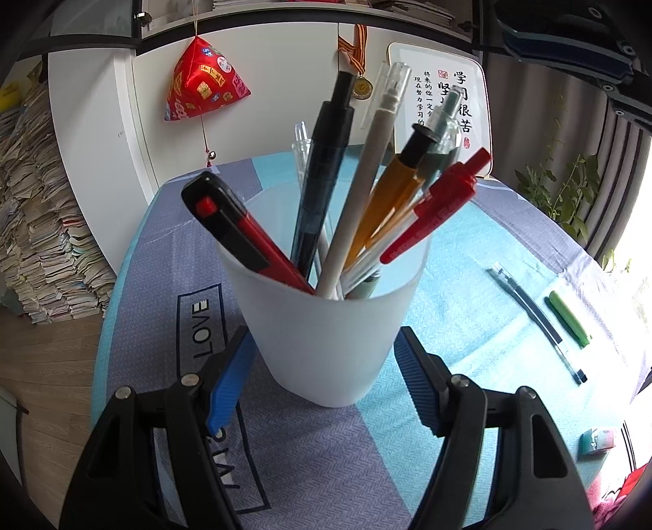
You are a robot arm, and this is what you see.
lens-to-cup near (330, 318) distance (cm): 7
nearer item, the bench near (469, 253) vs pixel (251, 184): bench near (469, 253)
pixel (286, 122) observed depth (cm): 56
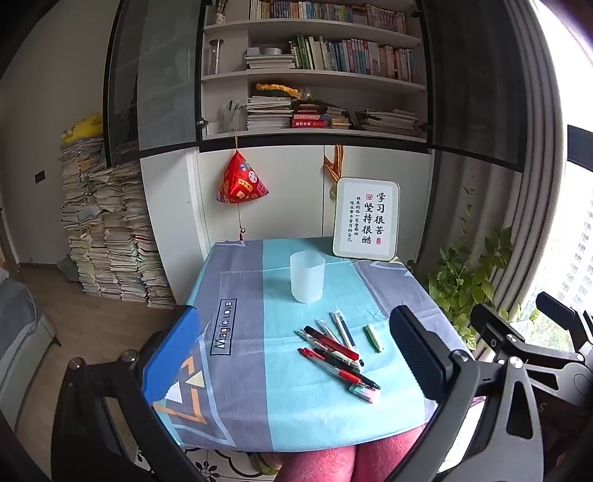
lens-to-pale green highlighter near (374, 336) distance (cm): 38
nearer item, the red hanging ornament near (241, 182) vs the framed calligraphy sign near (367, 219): framed calligraphy sign
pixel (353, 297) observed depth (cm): 50
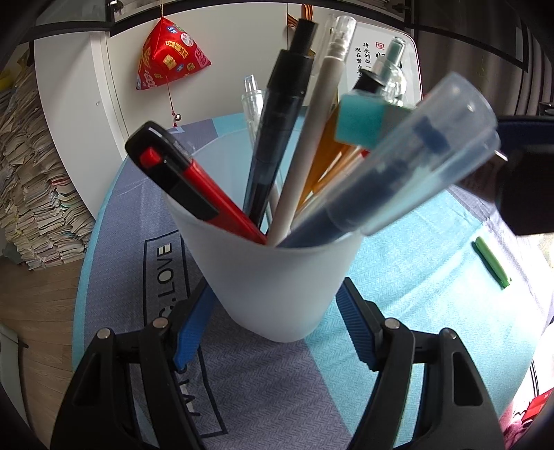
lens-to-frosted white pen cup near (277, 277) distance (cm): 6
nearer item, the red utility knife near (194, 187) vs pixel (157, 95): red utility knife near (194, 187)
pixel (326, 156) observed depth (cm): 6
